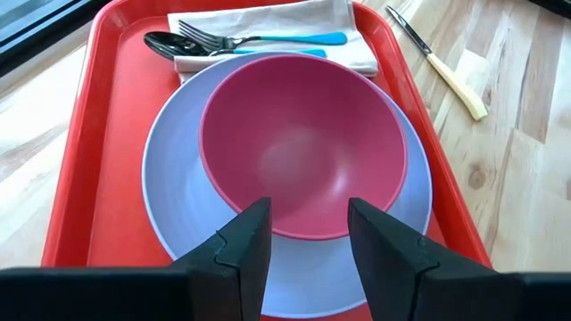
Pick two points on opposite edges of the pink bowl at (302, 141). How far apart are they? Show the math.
Actual size ≈ 14.8 cm
Edges: (210, 99), (398, 194)
Size in the image = sqrt((398 - 210)^2 + (194 - 99)^2) = 211 px
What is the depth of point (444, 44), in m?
0.42
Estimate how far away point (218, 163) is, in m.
0.20
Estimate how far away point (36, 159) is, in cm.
25.9
